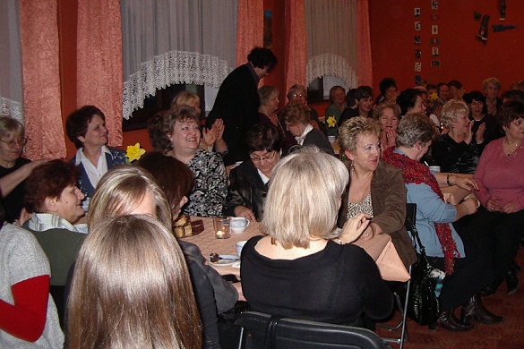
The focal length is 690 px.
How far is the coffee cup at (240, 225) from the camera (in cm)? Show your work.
Edges: (229, 223), (249, 223)
Real size: about 9.2 cm
Size in pixels = 249 - 229 = 20 px
Depth = focal length * real size / size in pixels = 690 * 9.2 / 20 = 317.4 cm
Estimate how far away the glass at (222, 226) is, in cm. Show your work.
Edges: (221, 216), (221, 239)
Real size: about 10.1 cm
Size in pixels = 239 - 216 = 23 px
Depth = focal length * real size / size in pixels = 690 * 10.1 / 23 = 303.0 cm
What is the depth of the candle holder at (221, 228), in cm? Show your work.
Edges: (221, 216), (221, 239)
Real size: about 10.1 cm
Size in pixels = 239 - 216 = 23 px
Depth = focal length * real size / size in pixels = 690 * 10.1 / 23 = 303.0 cm
